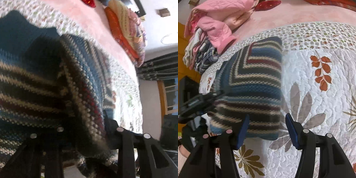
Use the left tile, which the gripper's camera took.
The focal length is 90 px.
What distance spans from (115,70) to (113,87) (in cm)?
10.1

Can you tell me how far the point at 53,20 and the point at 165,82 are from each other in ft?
9.23

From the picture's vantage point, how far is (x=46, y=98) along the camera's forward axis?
0.437 feet

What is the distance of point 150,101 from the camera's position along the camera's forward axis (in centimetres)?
198.9

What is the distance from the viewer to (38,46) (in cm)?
13.6

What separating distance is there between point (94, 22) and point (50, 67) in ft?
1.33

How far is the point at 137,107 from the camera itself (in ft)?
2.07

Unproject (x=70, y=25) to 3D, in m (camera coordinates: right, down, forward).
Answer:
(-0.061, -0.203, 0.231)

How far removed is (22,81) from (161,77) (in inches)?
107.12

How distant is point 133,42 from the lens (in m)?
0.57

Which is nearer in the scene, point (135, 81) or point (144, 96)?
point (135, 81)

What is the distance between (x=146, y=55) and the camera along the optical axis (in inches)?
90.65

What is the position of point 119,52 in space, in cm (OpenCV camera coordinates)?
(20.6, -25.1, 55.7)

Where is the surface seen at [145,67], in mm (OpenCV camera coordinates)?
(1673, -632, 2252)

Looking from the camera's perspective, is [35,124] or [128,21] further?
[128,21]

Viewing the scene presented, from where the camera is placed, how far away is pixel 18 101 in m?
0.10

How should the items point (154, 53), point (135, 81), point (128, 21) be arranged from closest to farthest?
point (128, 21)
point (135, 81)
point (154, 53)

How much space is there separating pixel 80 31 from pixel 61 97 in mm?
246

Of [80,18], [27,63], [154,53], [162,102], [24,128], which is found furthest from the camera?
[154,53]

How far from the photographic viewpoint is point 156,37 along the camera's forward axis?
1555mm

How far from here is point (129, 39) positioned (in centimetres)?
55.2

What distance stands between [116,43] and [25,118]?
25.77 inches

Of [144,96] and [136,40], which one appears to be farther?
[144,96]
